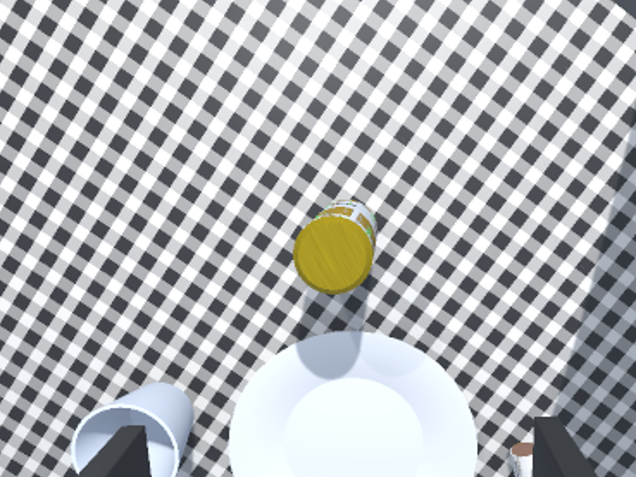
Depth-wise, how much farther is the spot at 555,128 than the can at 336,247? Answer: 9.7 centimeters
how far away is the can at 336,247 from the battery at 524,472 Answer: 29.3 centimeters
Say the depth of the cup at 161,448. Answer: 55.8 centimeters
Give me the depth of the plate at 352,446. Answer: 54.5 centimeters
Where along the depth axis is the spot at 521,47, counting from the camera? Answer: 47.8 centimeters
What is the distance between the camera and the spot at 512,427? Answer: 52.7 centimeters
